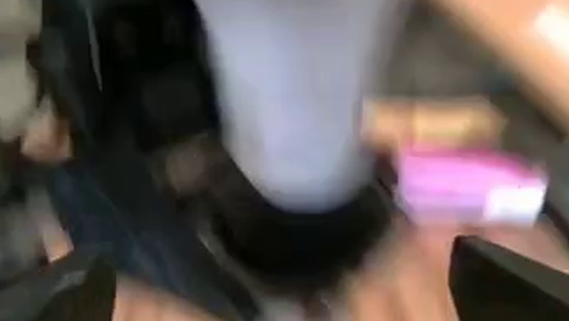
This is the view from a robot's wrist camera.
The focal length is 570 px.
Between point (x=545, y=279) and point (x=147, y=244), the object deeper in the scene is point (x=147, y=244).
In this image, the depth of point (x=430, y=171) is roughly five hundred seventy-eight millimetres.
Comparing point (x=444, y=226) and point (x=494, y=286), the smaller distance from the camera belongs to point (x=494, y=286).
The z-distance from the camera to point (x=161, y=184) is two hundred nineteen millimetres.
